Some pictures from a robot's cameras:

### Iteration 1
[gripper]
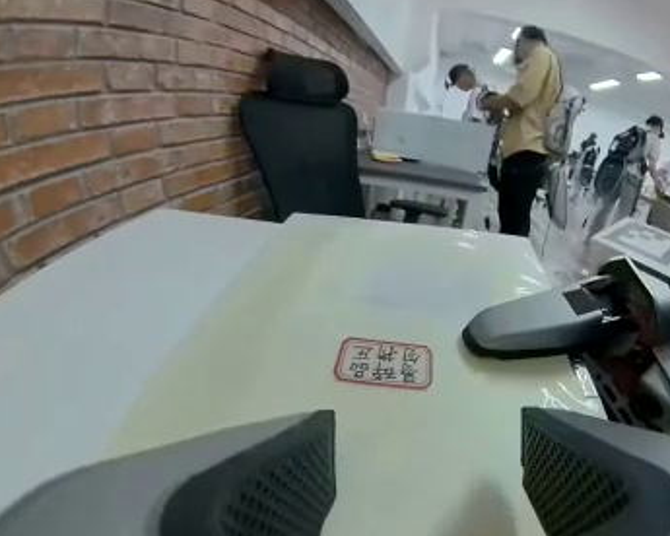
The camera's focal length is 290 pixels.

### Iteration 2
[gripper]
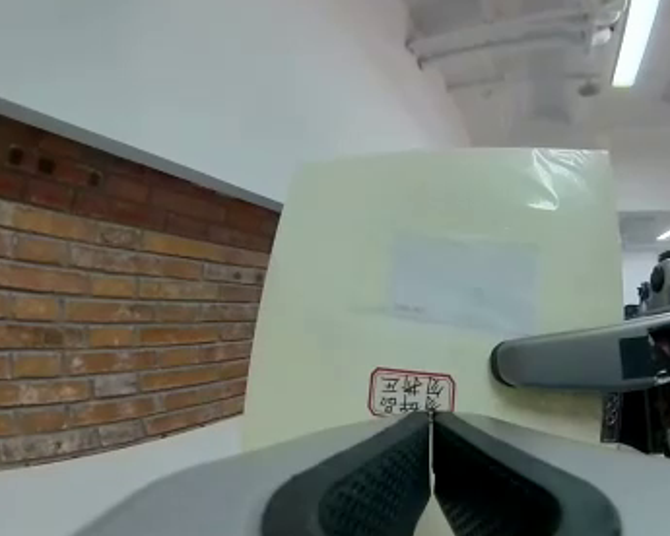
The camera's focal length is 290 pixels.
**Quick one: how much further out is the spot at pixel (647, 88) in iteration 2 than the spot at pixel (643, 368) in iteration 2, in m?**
1.419

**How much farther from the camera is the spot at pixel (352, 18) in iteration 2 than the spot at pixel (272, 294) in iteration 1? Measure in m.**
1.020

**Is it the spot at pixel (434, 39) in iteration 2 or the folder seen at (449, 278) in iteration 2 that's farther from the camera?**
spot at pixel (434, 39) in iteration 2

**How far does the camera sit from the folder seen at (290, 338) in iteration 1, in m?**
0.134

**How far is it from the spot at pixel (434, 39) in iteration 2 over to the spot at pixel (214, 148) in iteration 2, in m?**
1.715

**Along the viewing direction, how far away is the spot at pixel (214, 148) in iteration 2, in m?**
0.738

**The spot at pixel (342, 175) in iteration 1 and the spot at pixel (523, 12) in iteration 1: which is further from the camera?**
spot at pixel (523, 12) in iteration 1

